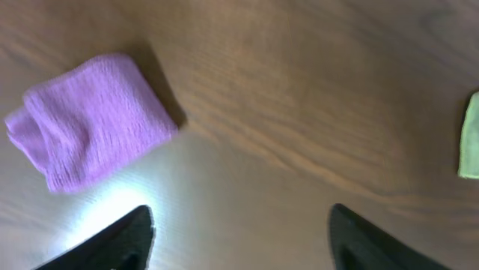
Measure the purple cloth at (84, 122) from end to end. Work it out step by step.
Real span: about 15.0 cm
Edges: (27, 155), (148, 86)
Span in pixels = sqrt((148 - 27)^2 + (155 - 86)^2) = 139 px
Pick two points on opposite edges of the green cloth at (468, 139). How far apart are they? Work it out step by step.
Real span: about 10.0 cm
Edges: (468, 105), (468, 178)
Span in pixels = 178 - 105 = 73 px
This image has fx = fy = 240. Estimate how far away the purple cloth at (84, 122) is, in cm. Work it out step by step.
Distance = focal length * real span / span in pixels = 240 * 15.0 / 139 = 25.9 cm
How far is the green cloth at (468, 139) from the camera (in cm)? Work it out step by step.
Distance = focal length * real span / span in pixels = 240 * 10.0 / 73 = 32.9 cm
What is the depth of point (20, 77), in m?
0.285
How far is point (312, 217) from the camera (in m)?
0.325
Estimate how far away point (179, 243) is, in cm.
31.1
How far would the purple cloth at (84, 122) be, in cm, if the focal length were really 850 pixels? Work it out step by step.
Distance = focal length * real span / span in pixels = 850 * 15.0 / 139 = 91.7 cm
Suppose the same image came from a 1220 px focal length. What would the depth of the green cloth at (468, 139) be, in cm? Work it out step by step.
Distance = focal length * real span / span in pixels = 1220 * 10.0 / 73 = 167.1 cm
